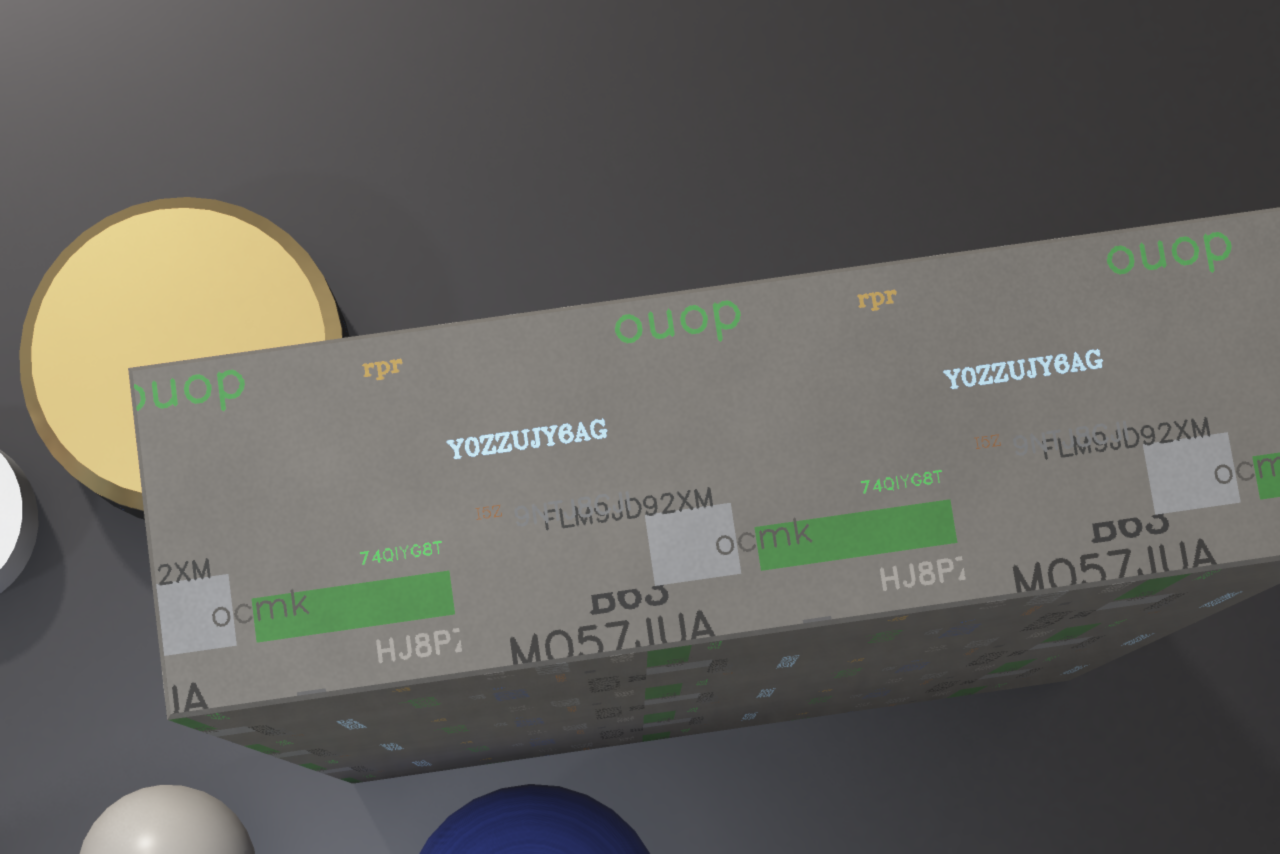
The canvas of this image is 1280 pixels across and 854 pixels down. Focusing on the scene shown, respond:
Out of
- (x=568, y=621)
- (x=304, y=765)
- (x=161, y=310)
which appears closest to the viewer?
(x=568, y=621)

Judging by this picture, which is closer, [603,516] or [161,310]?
[603,516]

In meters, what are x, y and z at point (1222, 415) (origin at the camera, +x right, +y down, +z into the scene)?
(0.096, -0.002, 0.427)

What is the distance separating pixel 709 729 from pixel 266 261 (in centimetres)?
16.9

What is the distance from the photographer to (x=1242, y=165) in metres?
0.725

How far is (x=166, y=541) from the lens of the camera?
0.423 m

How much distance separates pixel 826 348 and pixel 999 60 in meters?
0.323

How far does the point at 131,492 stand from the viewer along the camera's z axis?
0.674 m

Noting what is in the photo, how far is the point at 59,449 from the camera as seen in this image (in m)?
0.677

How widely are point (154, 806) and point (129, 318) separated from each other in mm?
127

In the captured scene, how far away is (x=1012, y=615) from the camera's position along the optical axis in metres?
0.456

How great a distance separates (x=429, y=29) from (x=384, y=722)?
11.51 inches

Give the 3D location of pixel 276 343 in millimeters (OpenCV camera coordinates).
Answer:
(-95, -22, 680)

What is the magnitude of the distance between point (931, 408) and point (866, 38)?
12.71 inches

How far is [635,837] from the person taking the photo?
0.653m

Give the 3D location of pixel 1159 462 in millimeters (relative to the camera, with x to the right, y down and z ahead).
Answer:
(85, 6, 426)

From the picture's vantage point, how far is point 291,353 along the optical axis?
428mm

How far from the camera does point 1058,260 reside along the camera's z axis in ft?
1.415

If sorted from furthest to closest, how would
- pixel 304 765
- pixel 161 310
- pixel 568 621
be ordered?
1. pixel 161 310
2. pixel 304 765
3. pixel 568 621

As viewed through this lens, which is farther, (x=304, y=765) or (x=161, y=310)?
(x=161, y=310)

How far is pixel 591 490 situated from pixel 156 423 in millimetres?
72

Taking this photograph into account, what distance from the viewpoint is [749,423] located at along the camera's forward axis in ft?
1.400
